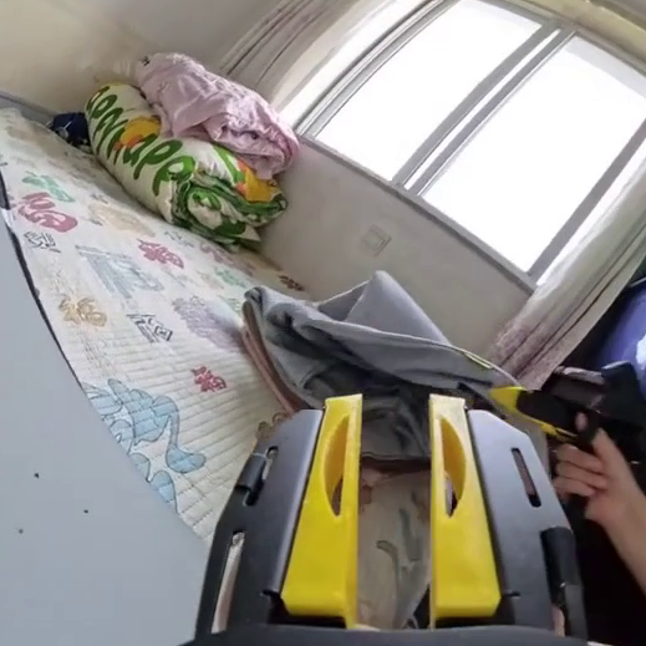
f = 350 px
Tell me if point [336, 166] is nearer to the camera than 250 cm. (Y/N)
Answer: Y
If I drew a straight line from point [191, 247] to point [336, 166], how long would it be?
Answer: The distance is about 92 cm.
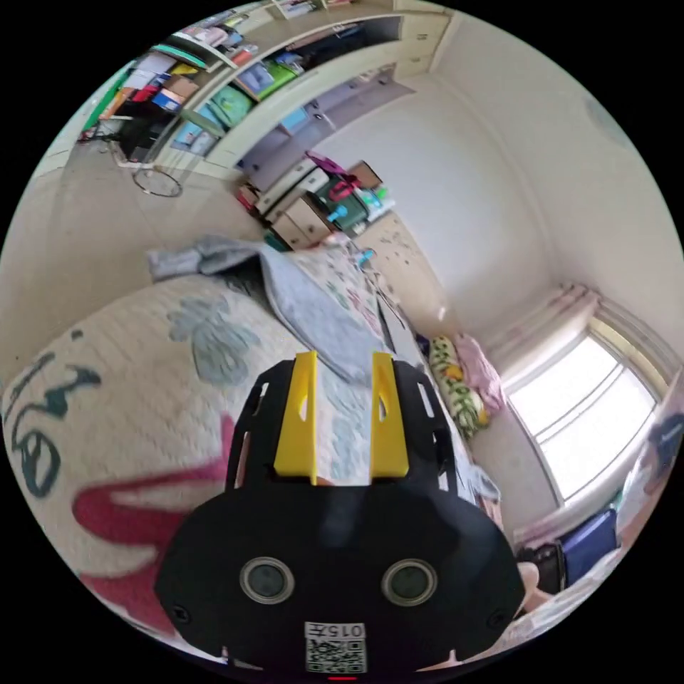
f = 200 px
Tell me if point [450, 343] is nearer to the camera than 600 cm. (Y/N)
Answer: Y
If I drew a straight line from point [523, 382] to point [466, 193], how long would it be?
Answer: The distance is about 282 cm.
